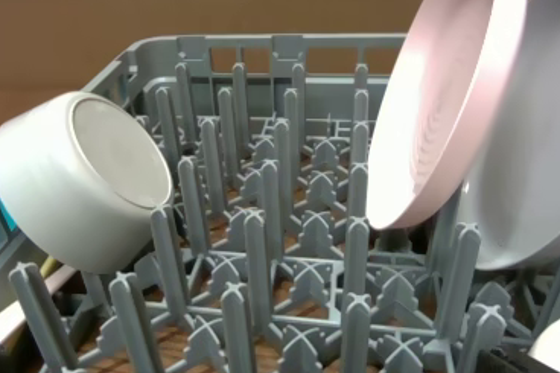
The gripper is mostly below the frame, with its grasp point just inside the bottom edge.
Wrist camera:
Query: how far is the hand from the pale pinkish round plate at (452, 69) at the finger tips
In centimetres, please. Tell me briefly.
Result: 30.1 centimeters away.
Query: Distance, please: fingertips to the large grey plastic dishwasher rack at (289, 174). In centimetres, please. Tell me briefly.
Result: 30.0 centimeters from the fingertips.
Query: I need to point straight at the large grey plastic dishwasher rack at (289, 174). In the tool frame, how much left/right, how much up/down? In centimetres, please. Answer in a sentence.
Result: It's 3.4 centimeters to the right and 7.9 centimeters down in the gripper's frame.
